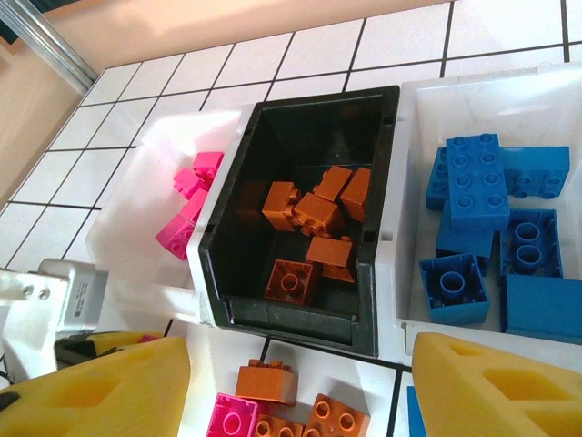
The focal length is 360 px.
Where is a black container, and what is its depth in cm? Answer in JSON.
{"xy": [296, 137], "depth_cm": 31.6}
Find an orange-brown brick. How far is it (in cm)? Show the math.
Position in the image: (271, 382)
Edge pixels: (238, 376), (296, 384)
Size in the image = √((296 − 238)² + (384 − 376)²) = 59 px
Physical size ≈ 4.0 cm
Distance = focal length × physical size / size in the image = 360 × 4.0 / 59 = 24.4 cm
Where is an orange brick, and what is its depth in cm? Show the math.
Position in the image: (355, 196)
Edge pixels: (350, 216), (358, 168)
Size in the image = √((358 − 350)² + (216 − 168)²) = 49 px
Physical size ≈ 3.8 cm
Distance = focal length × physical size / size in the image = 360 × 3.8 / 49 = 27.9 cm
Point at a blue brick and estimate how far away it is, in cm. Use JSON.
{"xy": [456, 291], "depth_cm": 20.4}
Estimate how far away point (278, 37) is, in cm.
49.9
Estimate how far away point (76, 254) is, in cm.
42.2
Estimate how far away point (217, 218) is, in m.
0.25
